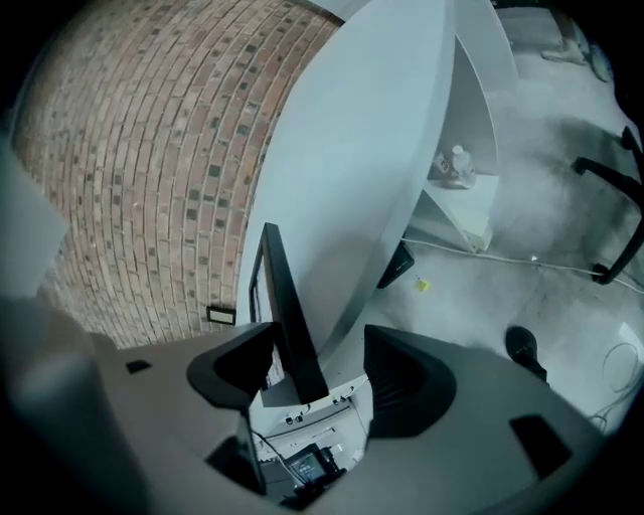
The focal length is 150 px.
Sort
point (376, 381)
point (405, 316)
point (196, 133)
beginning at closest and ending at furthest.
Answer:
point (376, 381) → point (196, 133) → point (405, 316)

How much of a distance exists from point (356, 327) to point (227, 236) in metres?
0.699

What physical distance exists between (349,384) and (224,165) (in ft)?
2.983

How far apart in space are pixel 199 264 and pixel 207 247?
89 mm

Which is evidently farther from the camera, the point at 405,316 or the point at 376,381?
the point at 405,316

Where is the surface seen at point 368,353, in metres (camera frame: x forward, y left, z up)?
(0.082, -0.030, -0.062)

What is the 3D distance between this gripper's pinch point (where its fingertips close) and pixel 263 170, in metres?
0.546

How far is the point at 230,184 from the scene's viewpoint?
1.679ft

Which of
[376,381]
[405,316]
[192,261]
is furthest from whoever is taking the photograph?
[405,316]

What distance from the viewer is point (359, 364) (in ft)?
1.530

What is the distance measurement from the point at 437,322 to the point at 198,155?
1215mm

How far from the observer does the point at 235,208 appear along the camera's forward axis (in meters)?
0.558

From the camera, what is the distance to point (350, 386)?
1.495ft

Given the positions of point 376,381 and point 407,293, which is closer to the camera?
point 376,381

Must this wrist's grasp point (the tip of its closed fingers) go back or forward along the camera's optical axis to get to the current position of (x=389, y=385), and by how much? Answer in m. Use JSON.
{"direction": "back", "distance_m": 0.047}

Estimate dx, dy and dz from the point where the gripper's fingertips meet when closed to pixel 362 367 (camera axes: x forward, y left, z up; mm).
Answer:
(349, -161, -352)

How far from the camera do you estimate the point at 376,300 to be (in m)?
0.880

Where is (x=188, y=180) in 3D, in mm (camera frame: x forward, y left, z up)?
(433, 487, 273)

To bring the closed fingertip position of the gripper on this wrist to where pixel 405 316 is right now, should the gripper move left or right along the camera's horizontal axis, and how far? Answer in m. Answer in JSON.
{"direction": "right", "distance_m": 0.463}

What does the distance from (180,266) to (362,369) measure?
0.845 m

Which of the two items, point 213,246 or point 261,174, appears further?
point 213,246

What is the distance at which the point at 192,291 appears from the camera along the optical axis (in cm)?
60.1

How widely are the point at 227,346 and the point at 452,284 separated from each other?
0.813 metres

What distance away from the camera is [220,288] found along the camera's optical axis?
0.662 metres

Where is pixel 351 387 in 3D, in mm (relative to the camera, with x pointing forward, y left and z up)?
(467, -125, -516)

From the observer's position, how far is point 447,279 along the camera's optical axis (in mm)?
572

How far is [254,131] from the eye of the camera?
460 millimetres
